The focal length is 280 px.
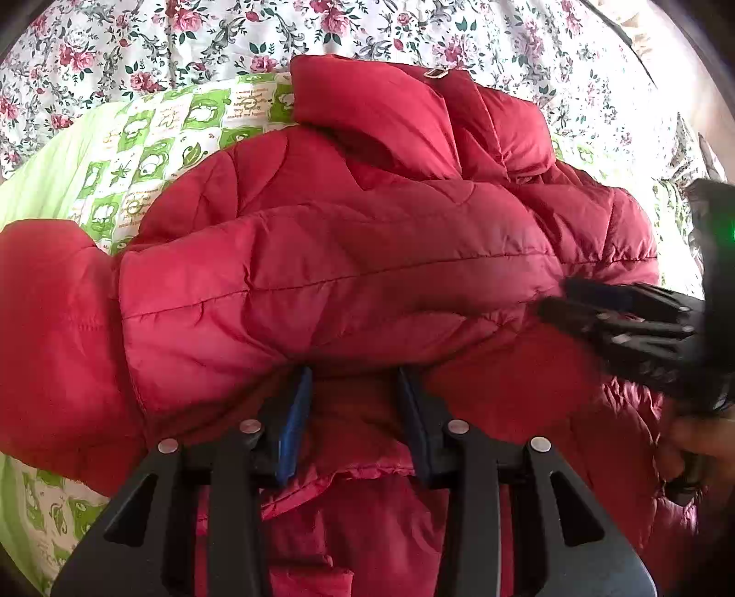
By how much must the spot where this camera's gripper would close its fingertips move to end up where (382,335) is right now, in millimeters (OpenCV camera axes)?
(12, -21, -18)

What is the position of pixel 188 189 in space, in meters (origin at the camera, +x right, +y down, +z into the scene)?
(-0.106, -0.071, 0.149)

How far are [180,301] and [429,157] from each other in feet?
0.581

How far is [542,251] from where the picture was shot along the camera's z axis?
13.1cm

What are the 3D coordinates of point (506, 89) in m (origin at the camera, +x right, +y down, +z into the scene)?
(0.186, -0.258, 0.236)

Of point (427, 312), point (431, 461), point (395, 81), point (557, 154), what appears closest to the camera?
point (431, 461)

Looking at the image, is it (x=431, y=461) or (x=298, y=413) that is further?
(x=298, y=413)

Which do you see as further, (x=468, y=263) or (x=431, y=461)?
(x=468, y=263)

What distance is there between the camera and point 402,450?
88mm

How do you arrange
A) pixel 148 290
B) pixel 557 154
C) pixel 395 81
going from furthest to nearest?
pixel 557 154
pixel 395 81
pixel 148 290

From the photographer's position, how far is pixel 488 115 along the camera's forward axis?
7.13 inches

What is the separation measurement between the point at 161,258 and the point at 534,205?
209 mm

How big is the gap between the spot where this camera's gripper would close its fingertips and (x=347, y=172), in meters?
0.124

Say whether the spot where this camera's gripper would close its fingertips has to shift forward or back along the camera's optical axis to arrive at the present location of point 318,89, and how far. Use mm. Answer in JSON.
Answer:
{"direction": "forward", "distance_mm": 38}

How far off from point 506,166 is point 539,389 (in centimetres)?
18.0

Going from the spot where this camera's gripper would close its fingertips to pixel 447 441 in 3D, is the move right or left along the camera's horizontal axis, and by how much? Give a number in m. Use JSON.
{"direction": "right", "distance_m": 0.027}

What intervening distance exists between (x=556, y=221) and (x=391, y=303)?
127mm

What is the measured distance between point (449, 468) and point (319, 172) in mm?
167

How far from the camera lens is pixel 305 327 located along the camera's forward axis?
0.349 ft

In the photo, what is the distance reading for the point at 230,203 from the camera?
0.471ft

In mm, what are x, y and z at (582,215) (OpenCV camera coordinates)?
(161, -60, 144)

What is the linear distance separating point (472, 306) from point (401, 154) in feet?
0.378

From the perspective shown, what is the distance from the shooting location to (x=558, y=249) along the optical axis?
139 mm

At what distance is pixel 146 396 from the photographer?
8.6 centimetres

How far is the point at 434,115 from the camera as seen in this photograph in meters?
0.177

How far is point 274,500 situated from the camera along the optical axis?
74 mm

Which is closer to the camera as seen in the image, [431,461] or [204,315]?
[431,461]
